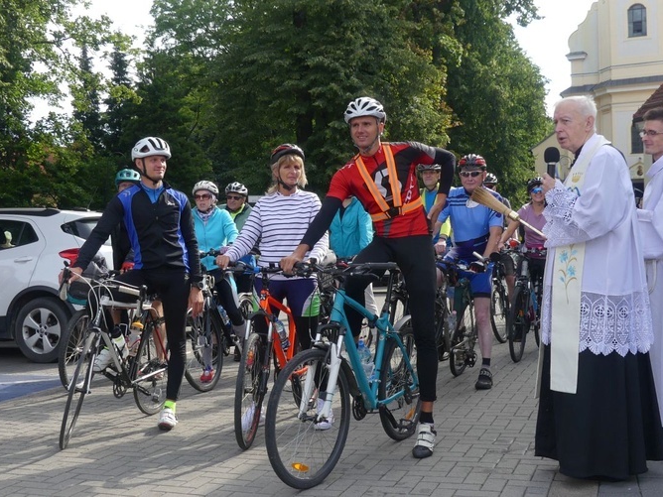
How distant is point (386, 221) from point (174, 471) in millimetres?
2049

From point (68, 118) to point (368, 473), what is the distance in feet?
85.1

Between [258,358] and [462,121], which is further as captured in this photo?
[462,121]

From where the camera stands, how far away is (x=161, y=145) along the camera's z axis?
7138 mm

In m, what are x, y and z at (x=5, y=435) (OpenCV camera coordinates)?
(-2.41, 1.39, 7.13)

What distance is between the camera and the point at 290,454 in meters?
5.25

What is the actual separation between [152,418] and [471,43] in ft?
106

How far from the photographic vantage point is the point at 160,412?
7.31 m

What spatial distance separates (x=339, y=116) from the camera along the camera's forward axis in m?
29.8

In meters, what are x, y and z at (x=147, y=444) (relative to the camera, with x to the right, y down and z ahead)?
(-1.28, 1.37, 6.68)

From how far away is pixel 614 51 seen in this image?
62437 millimetres

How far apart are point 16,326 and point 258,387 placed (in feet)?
19.0

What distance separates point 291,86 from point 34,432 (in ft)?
74.2

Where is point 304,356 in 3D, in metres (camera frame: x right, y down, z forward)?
(-0.15, 0.60, 5.29)

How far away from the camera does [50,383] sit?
31.8ft

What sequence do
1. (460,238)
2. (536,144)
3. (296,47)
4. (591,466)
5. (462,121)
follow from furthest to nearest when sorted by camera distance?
1. (536,144)
2. (462,121)
3. (296,47)
4. (460,238)
5. (591,466)

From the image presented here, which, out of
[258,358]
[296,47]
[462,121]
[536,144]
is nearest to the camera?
[258,358]

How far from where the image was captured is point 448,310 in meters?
8.77

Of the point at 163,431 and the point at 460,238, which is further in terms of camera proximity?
the point at 460,238

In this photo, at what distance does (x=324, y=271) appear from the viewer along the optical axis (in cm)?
561

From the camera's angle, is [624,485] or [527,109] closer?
[624,485]

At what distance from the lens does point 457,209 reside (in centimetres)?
926

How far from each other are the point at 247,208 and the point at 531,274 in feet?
11.5
